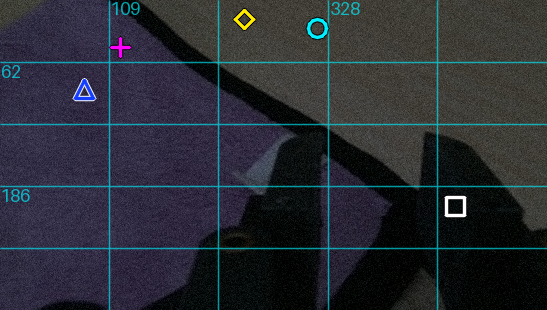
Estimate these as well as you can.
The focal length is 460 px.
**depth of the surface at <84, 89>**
19.5 cm.

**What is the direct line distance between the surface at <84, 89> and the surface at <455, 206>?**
16.3 cm.

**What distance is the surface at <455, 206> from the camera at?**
7.8 cm.

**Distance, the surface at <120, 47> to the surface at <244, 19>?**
6.1 cm.

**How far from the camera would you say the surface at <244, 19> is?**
22.9 cm.

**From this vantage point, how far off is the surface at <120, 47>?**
20.2 cm.

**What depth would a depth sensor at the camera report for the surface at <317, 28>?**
22.1 cm.

